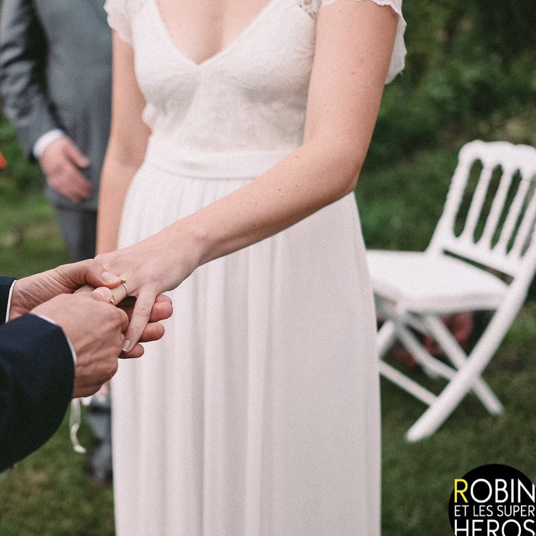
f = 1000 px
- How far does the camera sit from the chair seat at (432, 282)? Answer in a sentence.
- The chair seat at (432, 282) sits 9.2 feet from the camera.
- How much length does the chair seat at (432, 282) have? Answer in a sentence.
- At full length, the chair seat at (432, 282) measures close to 1.2 feet.
